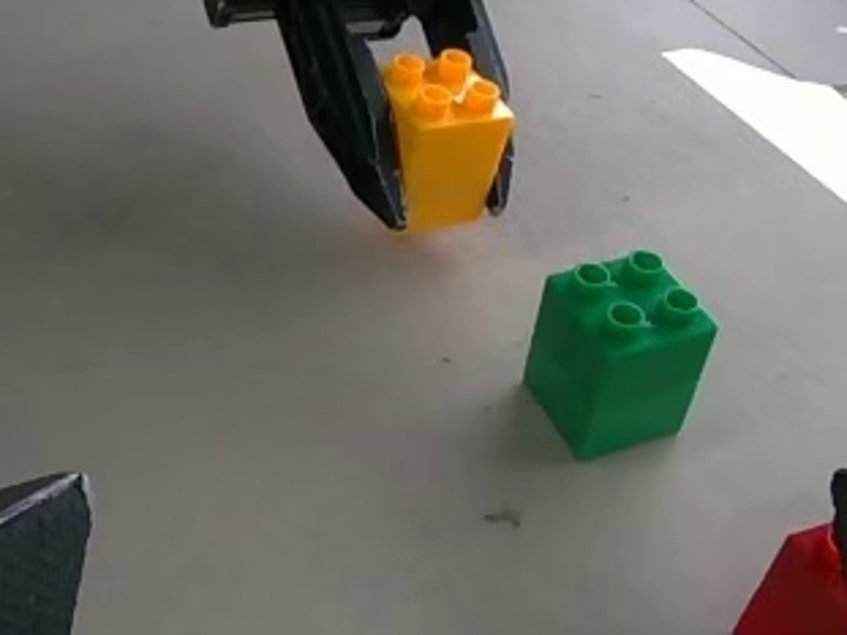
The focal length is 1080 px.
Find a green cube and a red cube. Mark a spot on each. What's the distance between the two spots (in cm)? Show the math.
Green cube: at (622, 331), depth ≈ 24.0 cm
Red cube: at (799, 628), depth ≈ 21.0 cm
Offset across the image ≈ 6.6 cm
Depth offset = 24.0 − 21.0 = 3.0 cm
Total distance = √(offset across the image² + depth offset²) = √(6.6² + 3.0²) = 7.2 cm
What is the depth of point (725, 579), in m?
0.239
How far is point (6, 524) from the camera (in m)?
0.083
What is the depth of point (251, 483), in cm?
25.1
